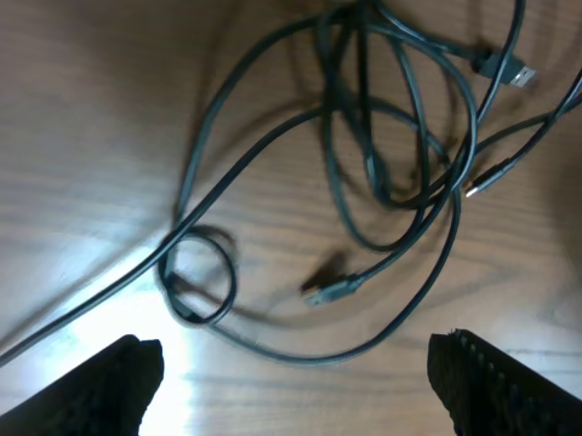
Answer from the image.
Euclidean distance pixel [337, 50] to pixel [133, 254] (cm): 15
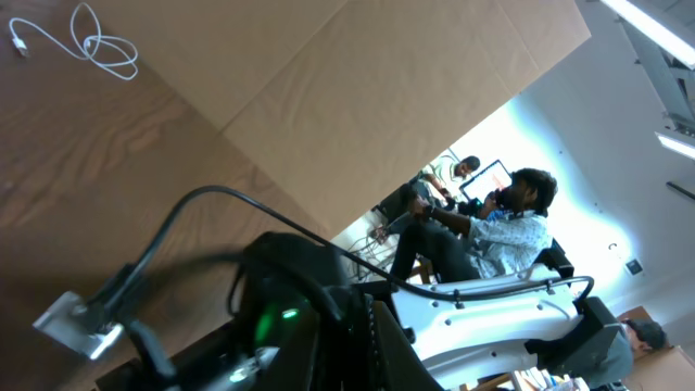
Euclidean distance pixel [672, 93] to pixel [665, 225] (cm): 151
